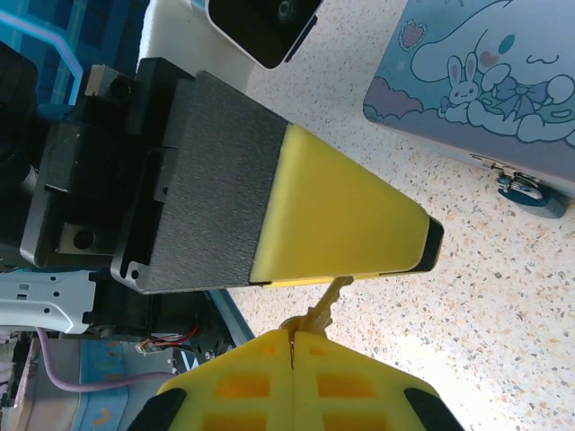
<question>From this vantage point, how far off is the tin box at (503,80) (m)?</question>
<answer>About 0.146 m from the camera.</answer>
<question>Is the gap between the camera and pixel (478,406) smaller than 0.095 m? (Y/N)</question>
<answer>N</answer>
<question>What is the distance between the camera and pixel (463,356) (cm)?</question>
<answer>About 20.9 cm from the camera.</answer>
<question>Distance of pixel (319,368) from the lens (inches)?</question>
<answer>Roughly 2.8 in.</answer>
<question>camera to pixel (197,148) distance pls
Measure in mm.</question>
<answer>Maybe 84 mm.</answer>
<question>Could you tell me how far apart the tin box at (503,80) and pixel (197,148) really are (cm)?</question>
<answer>Somewhere around 13.5 cm.</answer>
